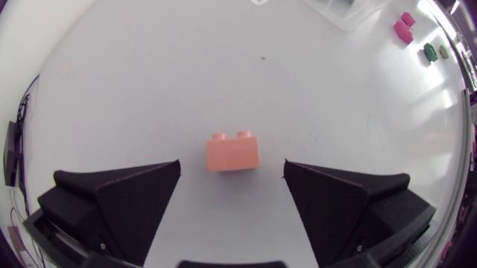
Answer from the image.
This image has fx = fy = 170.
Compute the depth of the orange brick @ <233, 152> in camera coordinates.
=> 9.9 centimetres.
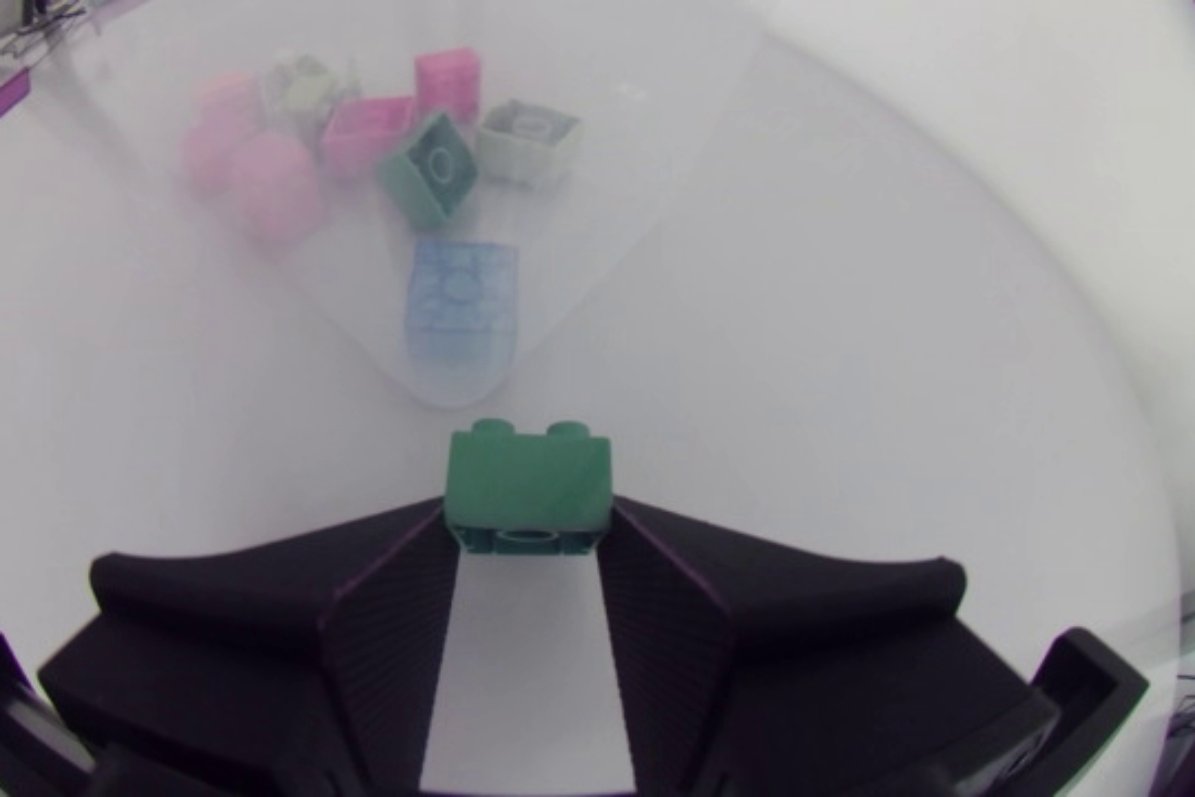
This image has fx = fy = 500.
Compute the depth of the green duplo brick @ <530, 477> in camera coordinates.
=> 9.4 centimetres.
